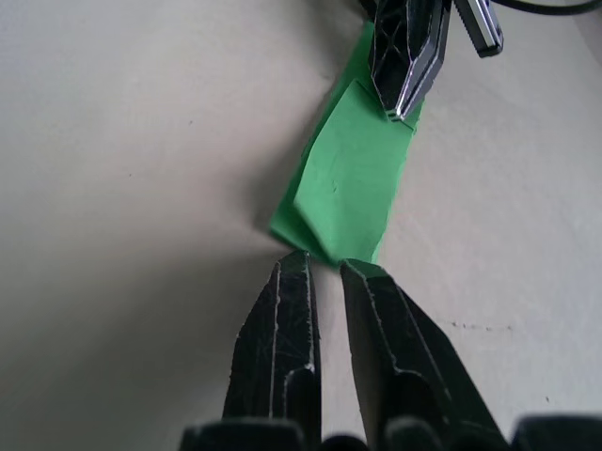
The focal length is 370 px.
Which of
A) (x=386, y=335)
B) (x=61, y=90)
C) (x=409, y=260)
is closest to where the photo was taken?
(x=386, y=335)

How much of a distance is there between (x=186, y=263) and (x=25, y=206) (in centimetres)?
3.7

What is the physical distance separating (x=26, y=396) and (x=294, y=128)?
0.329ft

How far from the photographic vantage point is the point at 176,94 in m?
0.111

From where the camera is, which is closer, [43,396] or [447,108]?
[43,396]

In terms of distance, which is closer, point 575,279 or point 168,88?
point 168,88

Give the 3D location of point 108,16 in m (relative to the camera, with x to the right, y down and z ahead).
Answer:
(-0.059, -0.063, 0.111)

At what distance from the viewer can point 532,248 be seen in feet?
0.533

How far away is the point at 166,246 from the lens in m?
0.092

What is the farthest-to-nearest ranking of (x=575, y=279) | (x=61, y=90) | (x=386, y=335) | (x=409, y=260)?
(x=575, y=279) → (x=409, y=260) → (x=61, y=90) → (x=386, y=335)

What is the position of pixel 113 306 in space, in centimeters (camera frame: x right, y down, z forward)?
(-4.2, 1.9, 8.1)

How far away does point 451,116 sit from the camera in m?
0.176

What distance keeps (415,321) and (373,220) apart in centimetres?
5.9

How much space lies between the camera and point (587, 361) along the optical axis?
0.482 ft

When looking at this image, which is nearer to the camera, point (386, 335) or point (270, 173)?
point (386, 335)

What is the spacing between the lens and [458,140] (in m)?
0.171

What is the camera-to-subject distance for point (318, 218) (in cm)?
11.4

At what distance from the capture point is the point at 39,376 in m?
0.070

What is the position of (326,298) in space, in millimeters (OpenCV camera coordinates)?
(8, 23, 110)

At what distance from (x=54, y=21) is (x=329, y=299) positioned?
0.369 feet

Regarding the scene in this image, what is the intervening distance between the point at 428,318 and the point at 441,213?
0.082 meters

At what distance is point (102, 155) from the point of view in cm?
9.4

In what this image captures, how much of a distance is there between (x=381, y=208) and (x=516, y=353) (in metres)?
0.073
